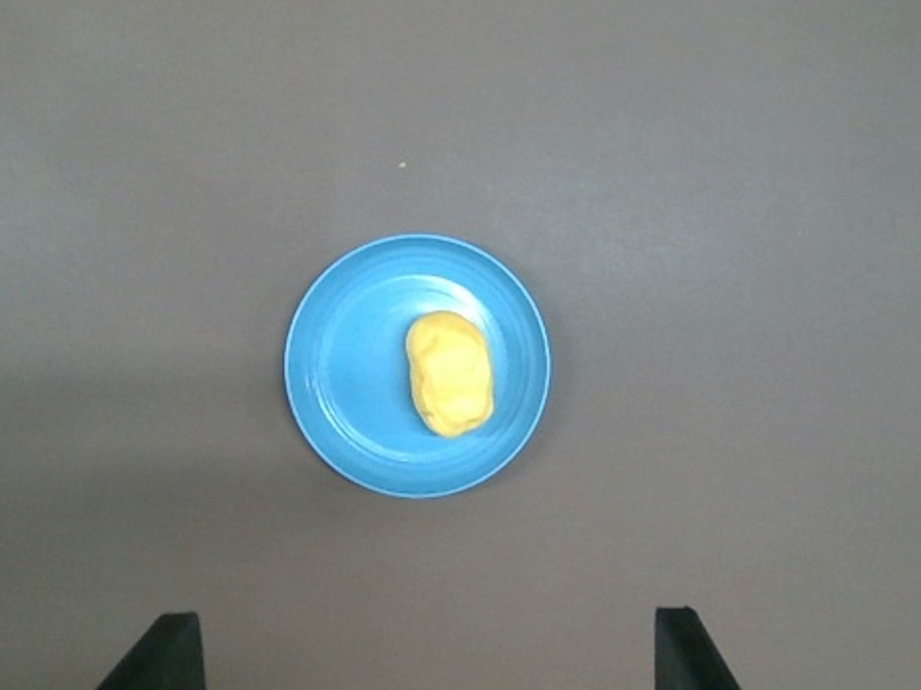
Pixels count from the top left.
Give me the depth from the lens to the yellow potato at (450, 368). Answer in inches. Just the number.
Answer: 21.6
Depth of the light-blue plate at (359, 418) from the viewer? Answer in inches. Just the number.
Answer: 23.3
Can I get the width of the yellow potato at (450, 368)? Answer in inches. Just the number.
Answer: 2.3
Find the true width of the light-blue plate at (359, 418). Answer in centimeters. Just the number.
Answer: 19.9
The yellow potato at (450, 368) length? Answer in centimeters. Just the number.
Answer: 8.8
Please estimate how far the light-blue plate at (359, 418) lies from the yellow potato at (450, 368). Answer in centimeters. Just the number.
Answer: 9.2
